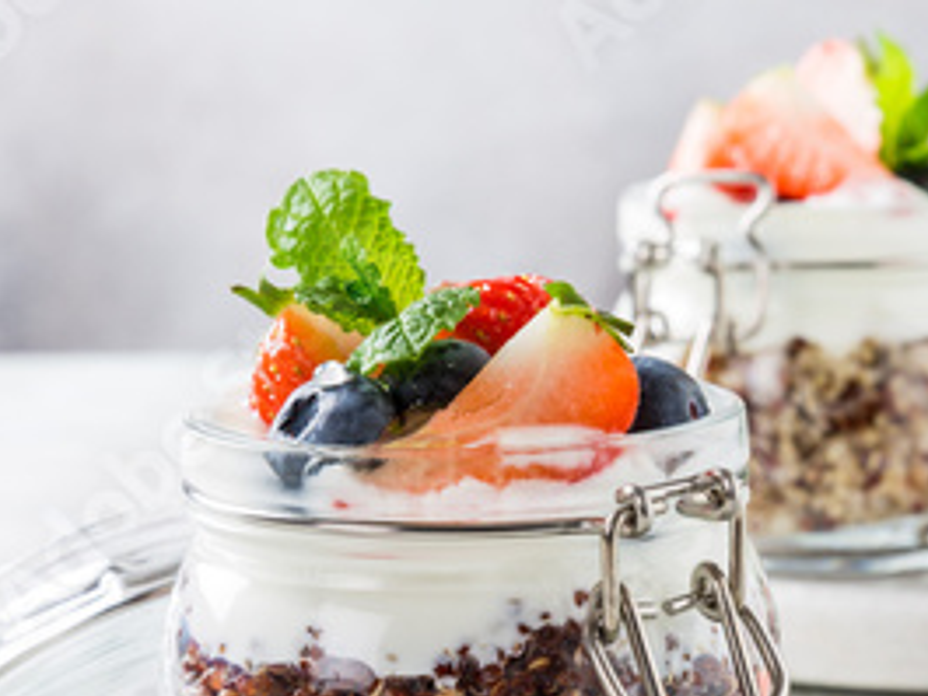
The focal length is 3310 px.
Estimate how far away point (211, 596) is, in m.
0.516
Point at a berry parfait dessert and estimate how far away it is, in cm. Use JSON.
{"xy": [464, 606], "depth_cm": 49.6}
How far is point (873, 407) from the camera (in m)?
0.708
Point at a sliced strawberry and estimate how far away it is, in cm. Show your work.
Location: (527, 400)
Endpoints: (383, 484), (628, 354)
Span in pixels = sqrt((628 - 383)^2 + (484 - 354)^2) = 277 px
Actual span: about 4.2 cm
Distance = focal length * actual span / span in pixels = 3310 * 4.2 / 277 = 50.2 cm
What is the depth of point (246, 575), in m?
0.512
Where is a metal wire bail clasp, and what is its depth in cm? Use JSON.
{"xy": [712, 606], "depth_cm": 51.4}
